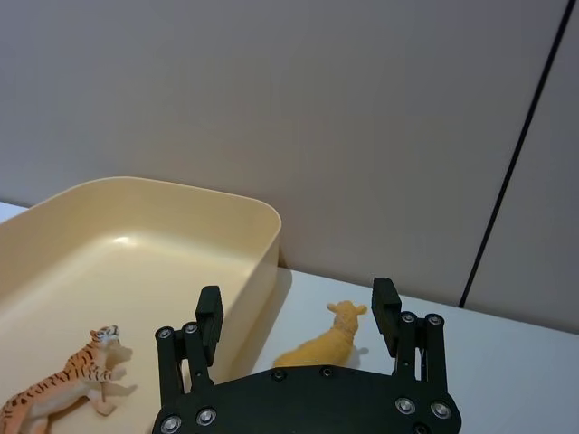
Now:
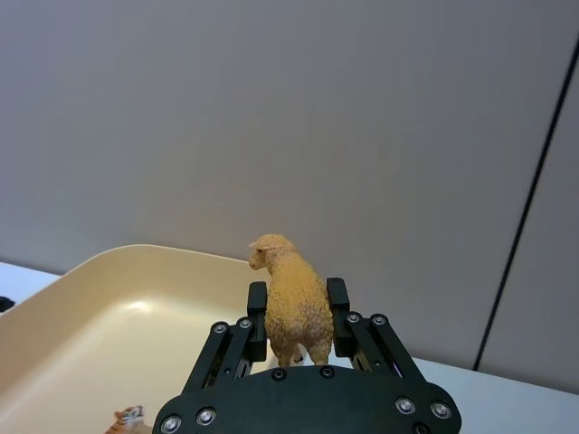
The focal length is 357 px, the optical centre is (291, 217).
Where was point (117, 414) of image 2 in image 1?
[92, 332]
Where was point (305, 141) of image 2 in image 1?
[292, 61]
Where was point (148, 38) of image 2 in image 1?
out of view
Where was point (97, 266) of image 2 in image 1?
[77, 197]
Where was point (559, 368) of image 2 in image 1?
[543, 305]
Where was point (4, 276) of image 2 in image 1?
out of view
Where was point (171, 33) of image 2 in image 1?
out of view
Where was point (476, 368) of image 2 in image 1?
[462, 305]
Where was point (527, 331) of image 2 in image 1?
[515, 267]
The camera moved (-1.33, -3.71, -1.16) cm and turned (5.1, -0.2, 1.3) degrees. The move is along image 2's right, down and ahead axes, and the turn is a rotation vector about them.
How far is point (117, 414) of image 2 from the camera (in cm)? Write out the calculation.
Same point in image 1: (92, 332)
Lens distortion: small
Corrected for the turn = (92, 332) rotated by (-5.1, 0.2, -1.3) degrees = (90, 373)
Shift in y = 373 - 414 = -41 px
Pixels from centre = 373 - 217 = 156 px
Depth = (focal length · move down - pixels from centre · move ahead) / shift = (357 · (-3.71) - 156 · (-1.16)) / (-41) = (-1324.47 - (-180.96)) / (-41) = -1143.51 / (-41) = 27.9 cm
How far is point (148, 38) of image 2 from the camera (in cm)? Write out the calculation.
Same point in image 1: out of view, so can't triangulate
Estimated depth ≈ 33.0 cm
